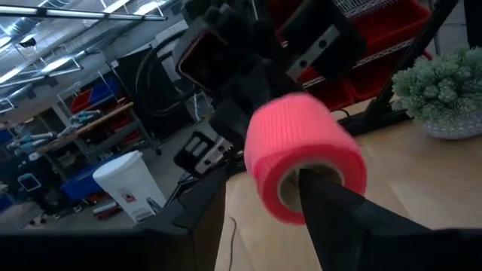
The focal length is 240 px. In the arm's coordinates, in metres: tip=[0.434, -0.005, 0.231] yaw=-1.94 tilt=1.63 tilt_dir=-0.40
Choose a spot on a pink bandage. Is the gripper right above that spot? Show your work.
Pink bandage: pixel (306, 153)
Going straight down, the gripper lands at: (265, 180)
Error right in the picture ≈ 0.020 m
Error up in the picture ≈ -0.008 m, ignoring height (the point only appears above the landing spot because of the viewpoint)
Picture right, in the arm's axes = (cos(yaw), sin(yaw)) = (cos(-1.94), sin(-1.94)) = (-0.361, -0.933)
Picture up, in the arm's axes = (-sin(yaw), cos(yaw)) = (0.933, -0.361)
Move = error right * picture right + error up * picture up = 0.020 * (-0.361, -0.933) + (-0.008) * (0.933, -0.361) = (-0.015, -0.016) m
Target = tip + move = (0.434, -0.005) + (-0.015, -0.016) = (0.419, -0.021) m
Distance to move = sqrt((-0.015)^2 + (-0.016)^2) = 0.022 m
Lined up (within 0.02 m)? 0.022 >= 0.02, so no
